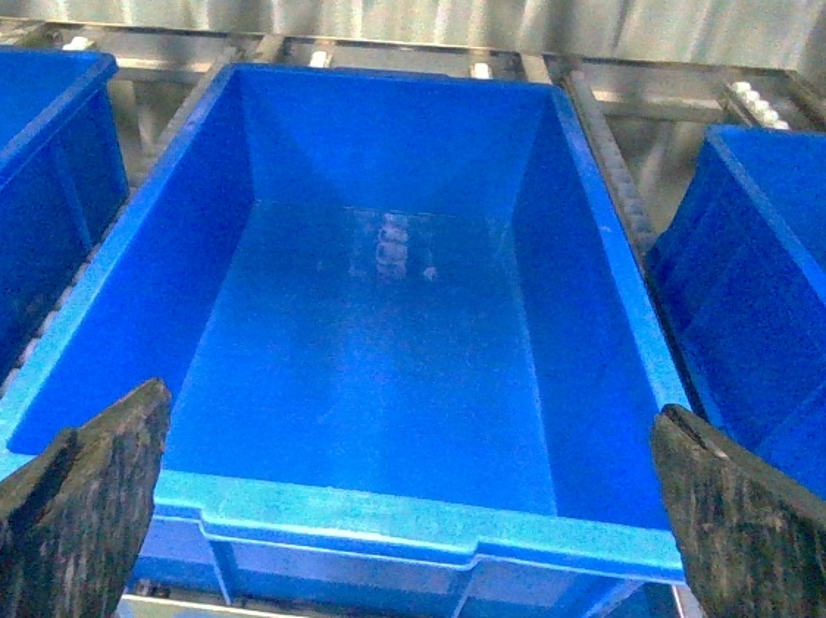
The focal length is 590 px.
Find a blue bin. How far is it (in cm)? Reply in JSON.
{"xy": [374, 276], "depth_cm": 63.8}
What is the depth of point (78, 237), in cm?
59.4
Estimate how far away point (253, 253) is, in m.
0.662
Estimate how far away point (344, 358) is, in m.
0.546
